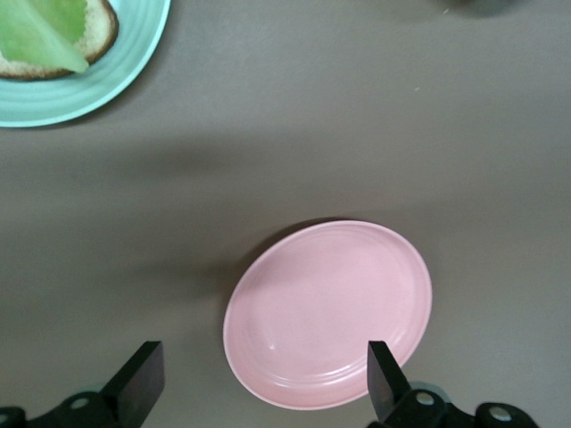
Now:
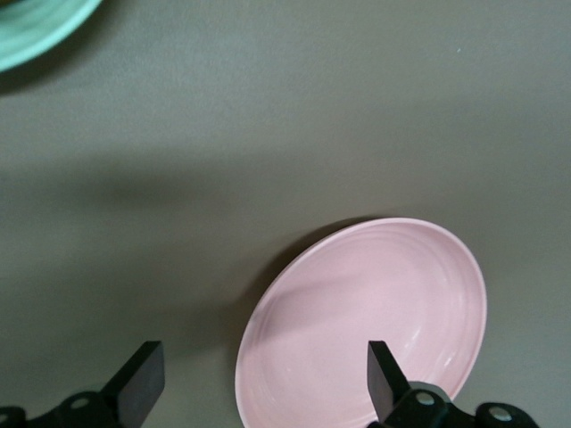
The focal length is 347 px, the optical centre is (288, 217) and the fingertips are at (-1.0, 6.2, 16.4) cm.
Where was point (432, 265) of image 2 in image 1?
[391, 263]
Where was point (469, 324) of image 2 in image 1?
[417, 313]
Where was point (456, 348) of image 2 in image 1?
[405, 329]
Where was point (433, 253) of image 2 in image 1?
[393, 255]
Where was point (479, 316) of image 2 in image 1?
[425, 307]
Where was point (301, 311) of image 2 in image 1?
[281, 282]
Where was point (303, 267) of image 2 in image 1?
[287, 247]
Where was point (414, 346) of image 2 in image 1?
[372, 323]
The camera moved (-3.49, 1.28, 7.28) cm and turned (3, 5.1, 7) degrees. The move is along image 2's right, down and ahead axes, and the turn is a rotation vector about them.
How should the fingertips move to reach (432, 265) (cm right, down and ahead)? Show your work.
Match in image 1: (391, 263)
Lens distortion: small
Corrected for the turn = (391, 263) rotated by (-3, -5.1, -7) degrees = (365, 269)
Parallax in x = 365 - 432 = -67 px
Pixels from centre = 365 - 288 = 77 px
Depth = (focal length * move right - pixels from centre * move ahead) / parallax = (347 * (-3.49) - 77 * 7.28) / (-67) = (-1211.03 - 560.56) / (-67) = -1771.59 / (-67) = 26.4 cm
Right of the camera = (x - centre x) * depth / focal length = (432 - 288) * 26.4 / 347 = 11.0 cm
Down from the camera = (y - centre y) * depth / focal length = (265 - 217) * 26.4 / 347 = 3.7 cm
Offset = (right, down, depth) - fingertips = (11.0, 3.7, 26.4) - (-1.0, 6.2, 16.4) = (12.0, -2.5, 10.0) cm
Between the fingers? no
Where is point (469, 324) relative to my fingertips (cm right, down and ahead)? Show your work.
Match in image 1: (417, 313)
Lens distortion: small
Corrected for the turn = (417, 313) rotated by (-3, -5.1, -7) degrees = (396, 315)
Parallax in x = 396 - 469 = -73 px
Pixels from centre = 396 - 288 = 108 px
Depth = (focal length * move right - pixels from centre * move ahead) / parallax = (347 * (-3.49) - 108 * 7.28) / (-73) = (-1211.03 - 786.24) / (-73) = -1997.27 / (-73) = 27.4 cm
Right of the camera ≈ 14.5 cm
Down from the camera ≈ 8.5 cm
Offset = (right, down, depth) - fingertips = (14.5, 8.5, 27.4) - (-1.0, 6.2, 16.4) = (15.5, 2.3, 11.0) cm
Between the fingers? no
